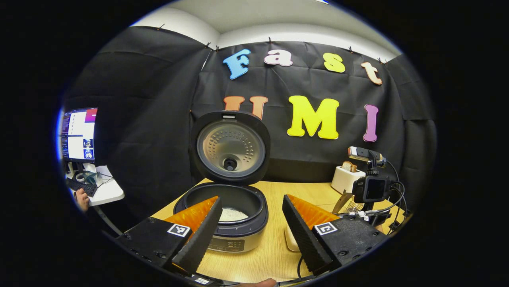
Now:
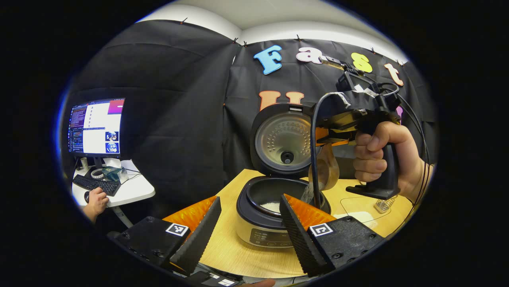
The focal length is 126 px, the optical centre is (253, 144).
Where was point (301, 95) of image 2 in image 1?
[265, 100]
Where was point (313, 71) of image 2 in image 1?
[279, 74]
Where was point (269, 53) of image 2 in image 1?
[238, 57]
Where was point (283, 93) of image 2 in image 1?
[247, 97]
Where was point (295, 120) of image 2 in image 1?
[232, 127]
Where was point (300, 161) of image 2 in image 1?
[244, 168]
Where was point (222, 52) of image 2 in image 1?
[193, 58]
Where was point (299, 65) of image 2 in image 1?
[266, 68]
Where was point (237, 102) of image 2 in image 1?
[203, 108]
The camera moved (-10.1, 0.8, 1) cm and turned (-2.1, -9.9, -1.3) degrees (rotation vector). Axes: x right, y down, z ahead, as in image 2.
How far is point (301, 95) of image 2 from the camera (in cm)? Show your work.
Same point in image 1: (265, 100)
Lens distortion: too large to triangulate
Depth ≈ 74.7 cm
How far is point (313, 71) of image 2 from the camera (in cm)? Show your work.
Same point in image 1: (279, 74)
Lens distortion: too large to triangulate
Depth ≈ 68.1 cm
